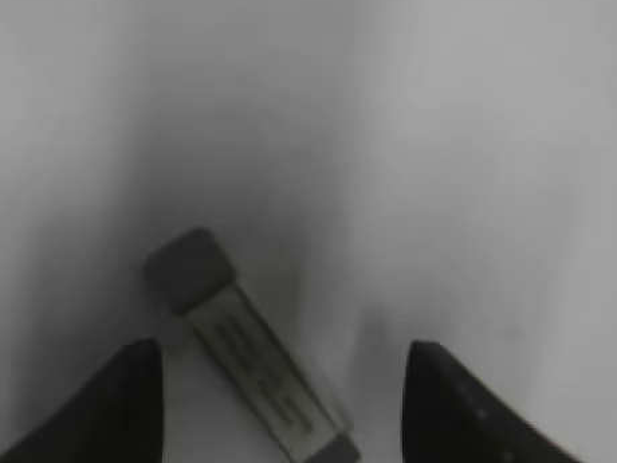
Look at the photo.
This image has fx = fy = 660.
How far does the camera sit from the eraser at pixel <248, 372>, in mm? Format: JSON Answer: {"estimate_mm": 143}
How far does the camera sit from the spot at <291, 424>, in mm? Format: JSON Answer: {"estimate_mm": 149}
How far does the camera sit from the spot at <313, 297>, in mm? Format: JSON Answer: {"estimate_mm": 152}
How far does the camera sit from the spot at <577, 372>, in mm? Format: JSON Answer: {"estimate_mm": 181}
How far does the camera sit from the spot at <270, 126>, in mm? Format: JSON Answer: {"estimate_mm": 138}
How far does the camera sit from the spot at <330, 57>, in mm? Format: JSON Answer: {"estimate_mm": 138}
